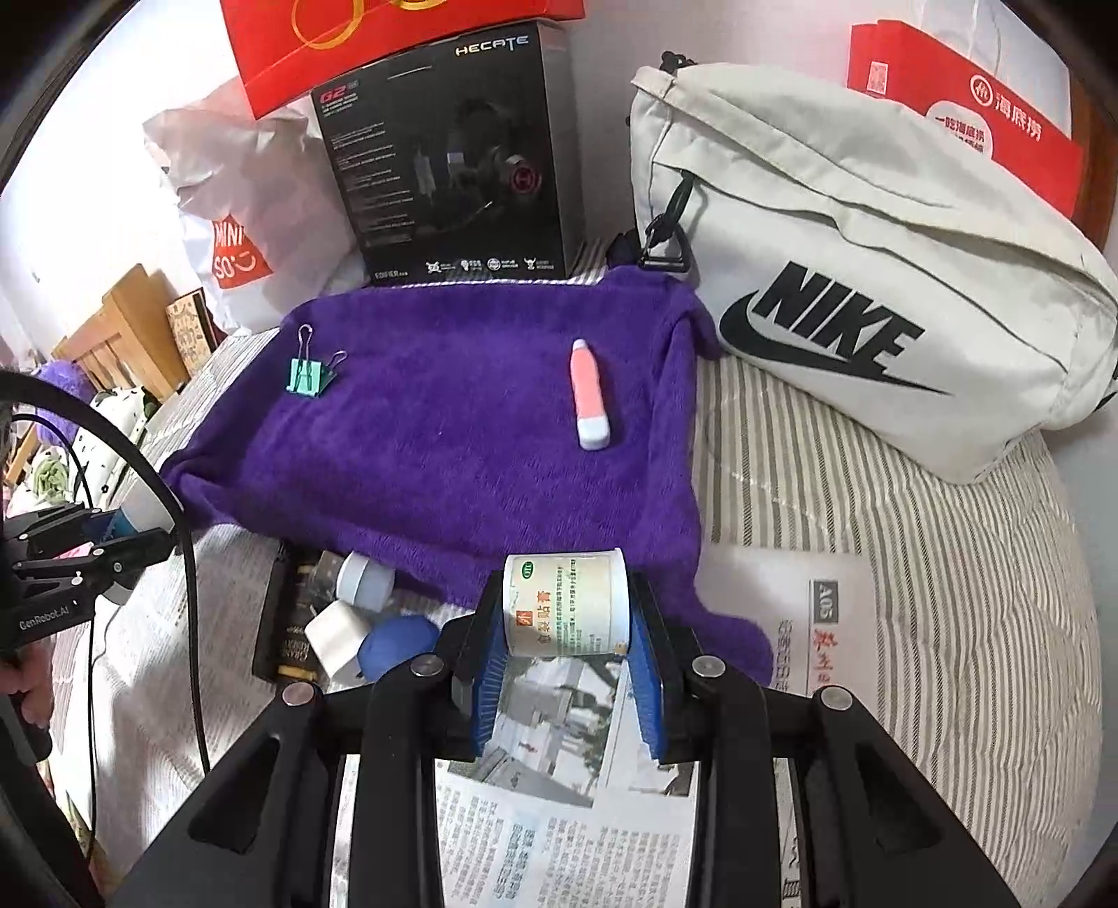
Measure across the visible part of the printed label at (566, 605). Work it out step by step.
Physical size ≈ 2.6 cm
Edges: (505, 608), (614, 603)
Apparent size = √((614 - 505)² + (608 - 603)²) = 109 px
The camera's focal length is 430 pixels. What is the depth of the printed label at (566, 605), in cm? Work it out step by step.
Distance from the camera = focal length · physical size / apparent size = 430 · 2.6 / 109 = 10.3 cm
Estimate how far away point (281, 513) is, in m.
0.18
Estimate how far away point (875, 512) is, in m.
0.19
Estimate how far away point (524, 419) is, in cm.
24.6
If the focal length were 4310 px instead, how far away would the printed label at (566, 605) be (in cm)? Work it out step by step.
Distance from the camera = focal length · physical size / apparent size = 4310 · 2.6 / 109 = 102.8 cm
